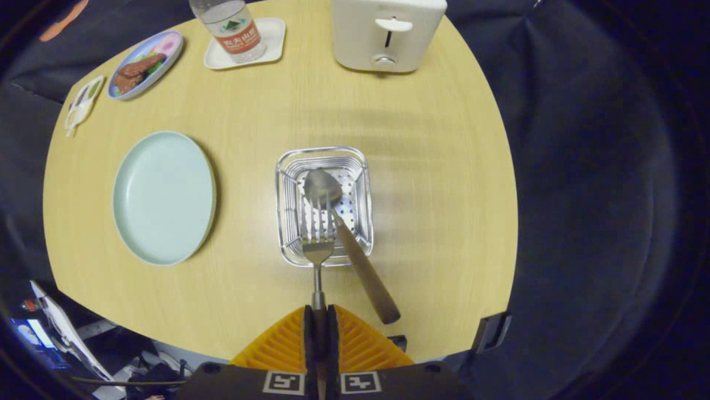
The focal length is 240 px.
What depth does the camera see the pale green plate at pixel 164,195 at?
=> 25.6 cm
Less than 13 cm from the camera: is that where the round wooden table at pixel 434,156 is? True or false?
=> false
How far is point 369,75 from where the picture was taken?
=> 30.3 cm
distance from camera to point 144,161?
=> 24.8 cm
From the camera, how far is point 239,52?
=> 24.8 cm
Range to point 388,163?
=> 29.5 cm
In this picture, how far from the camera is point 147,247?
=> 24.1 cm
